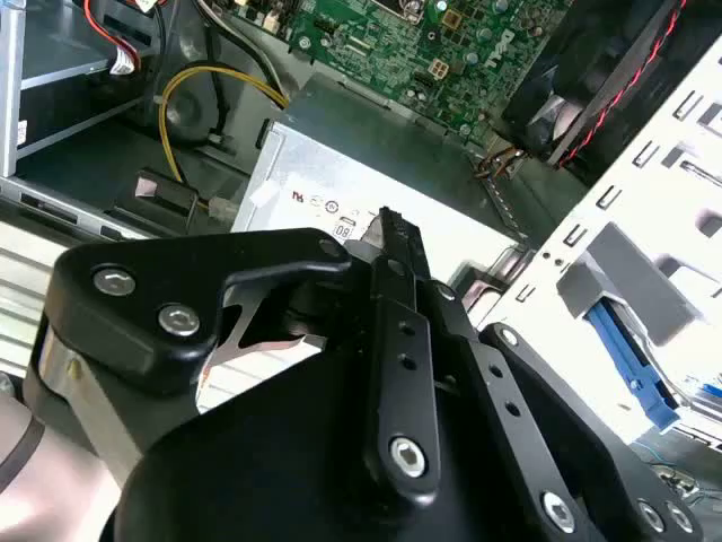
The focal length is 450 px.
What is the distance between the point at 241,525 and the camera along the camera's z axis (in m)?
0.053

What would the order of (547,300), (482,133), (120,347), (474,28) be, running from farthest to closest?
1. (547,300)
2. (482,133)
3. (474,28)
4. (120,347)

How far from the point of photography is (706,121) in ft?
1.033

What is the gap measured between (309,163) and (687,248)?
0.364 meters

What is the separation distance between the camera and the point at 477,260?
0.231 meters

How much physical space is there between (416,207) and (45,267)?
195 mm

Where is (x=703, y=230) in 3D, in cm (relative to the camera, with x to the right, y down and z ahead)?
(29.6, -3.2, 38.0)

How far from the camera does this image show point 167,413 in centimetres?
6.8

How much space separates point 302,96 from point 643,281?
0.264 metres

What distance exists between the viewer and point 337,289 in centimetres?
11.1

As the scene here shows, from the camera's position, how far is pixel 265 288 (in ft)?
0.319

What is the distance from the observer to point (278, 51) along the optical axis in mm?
318

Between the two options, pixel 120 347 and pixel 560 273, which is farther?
pixel 560 273

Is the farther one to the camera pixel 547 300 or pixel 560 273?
pixel 547 300

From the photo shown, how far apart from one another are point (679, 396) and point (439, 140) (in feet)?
0.790

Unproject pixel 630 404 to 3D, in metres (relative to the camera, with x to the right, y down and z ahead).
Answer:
(0.310, 0.156, 0.507)

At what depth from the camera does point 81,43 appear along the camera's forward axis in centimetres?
26.0

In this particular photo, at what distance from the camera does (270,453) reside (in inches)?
2.49

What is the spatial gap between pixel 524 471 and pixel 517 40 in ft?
1.016

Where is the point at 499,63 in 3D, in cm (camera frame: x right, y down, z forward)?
(9.7, -14.2, 30.9)

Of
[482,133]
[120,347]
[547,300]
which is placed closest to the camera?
[120,347]

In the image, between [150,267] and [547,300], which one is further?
[547,300]
